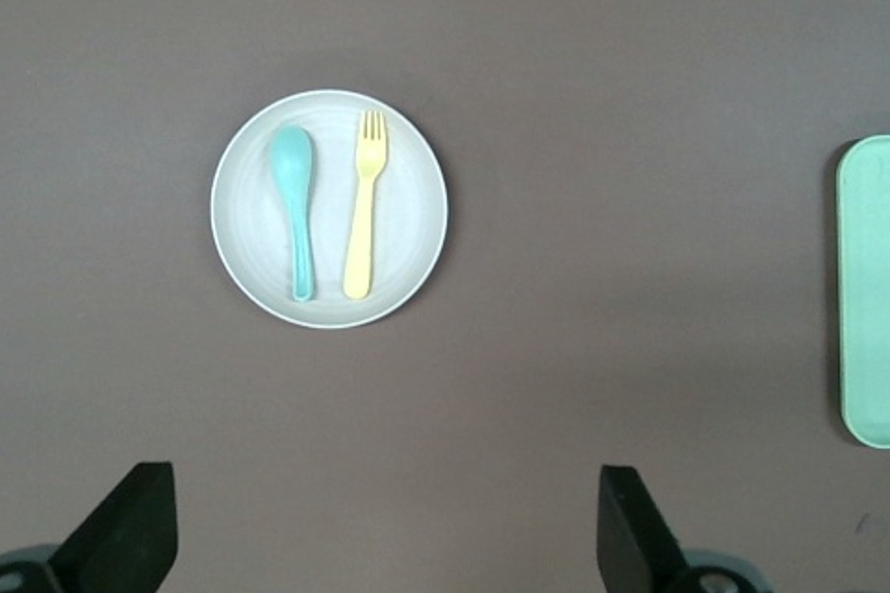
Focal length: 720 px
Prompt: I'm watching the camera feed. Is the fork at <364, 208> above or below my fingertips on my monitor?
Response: The fork at <364, 208> appears above the fingertips in the photo.

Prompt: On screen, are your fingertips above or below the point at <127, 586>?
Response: In the picture, the fingertips are above the point at <127, 586>.

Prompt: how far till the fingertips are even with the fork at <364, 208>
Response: Ignoring sideways offset, the fork at <364, 208> is ahead of the fingertips along the tool axis by 0.440 metres.

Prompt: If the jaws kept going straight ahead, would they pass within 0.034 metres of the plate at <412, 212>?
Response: No

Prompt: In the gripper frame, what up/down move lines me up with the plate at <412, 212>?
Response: The up/down offset of the plate at <412, 212> from the tool axis, in the tool frame, is 0.048 metres up.

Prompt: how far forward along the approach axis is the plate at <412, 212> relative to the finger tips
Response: Only counting the approach direction, the plate at <412, 212> is forward of the fingertip plane by 0.443 metres.

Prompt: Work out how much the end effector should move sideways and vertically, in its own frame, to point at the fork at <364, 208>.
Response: To center the fork at <364, 208> on the tool axis, the gripper moves 0.047 metres left and 0.051 metres up.

